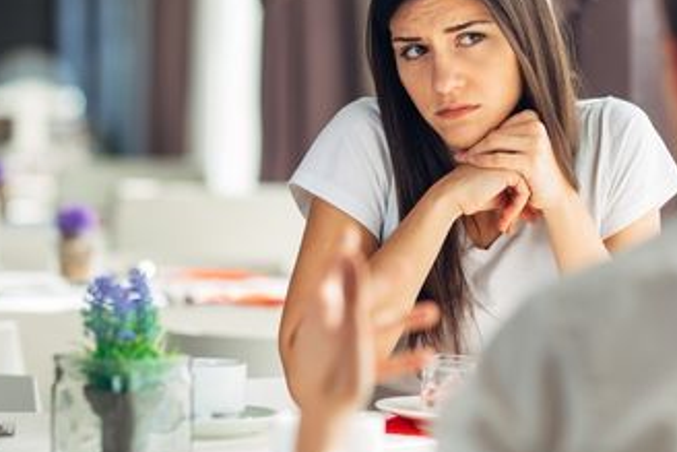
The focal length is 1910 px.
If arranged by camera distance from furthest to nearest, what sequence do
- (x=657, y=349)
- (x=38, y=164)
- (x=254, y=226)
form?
1. (x=38, y=164)
2. (x=254, y=226)
3. (x=657, y=349)

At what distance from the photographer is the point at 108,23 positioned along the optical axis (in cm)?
1193

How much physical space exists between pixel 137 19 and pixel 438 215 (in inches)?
356

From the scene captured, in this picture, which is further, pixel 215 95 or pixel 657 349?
pixel 215 95

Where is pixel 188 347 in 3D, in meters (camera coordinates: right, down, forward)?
(-0.23, 0.19, 2.95)

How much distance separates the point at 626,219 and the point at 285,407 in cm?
65

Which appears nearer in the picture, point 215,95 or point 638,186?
point 638,186

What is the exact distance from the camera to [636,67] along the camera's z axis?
385cm

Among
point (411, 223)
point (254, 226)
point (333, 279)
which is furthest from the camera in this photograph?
point (254, 226)

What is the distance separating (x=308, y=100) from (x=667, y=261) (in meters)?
5.60

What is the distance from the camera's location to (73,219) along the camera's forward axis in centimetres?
414

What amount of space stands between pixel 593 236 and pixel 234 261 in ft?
6.40

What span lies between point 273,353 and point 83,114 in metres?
9.27

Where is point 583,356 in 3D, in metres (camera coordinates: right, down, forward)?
(0.15, 0.08, 1.20)

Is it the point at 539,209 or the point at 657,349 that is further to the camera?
the point at 539,209

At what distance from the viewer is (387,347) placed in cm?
243

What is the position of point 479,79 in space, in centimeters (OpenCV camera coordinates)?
(20, -20, 265)

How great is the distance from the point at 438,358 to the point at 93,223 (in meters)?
2.03

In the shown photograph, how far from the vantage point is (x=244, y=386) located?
2.30 metres

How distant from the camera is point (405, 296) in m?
2.59

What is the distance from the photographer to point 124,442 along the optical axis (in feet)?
6.29

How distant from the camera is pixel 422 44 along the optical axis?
267cm

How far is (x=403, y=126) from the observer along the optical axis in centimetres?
277
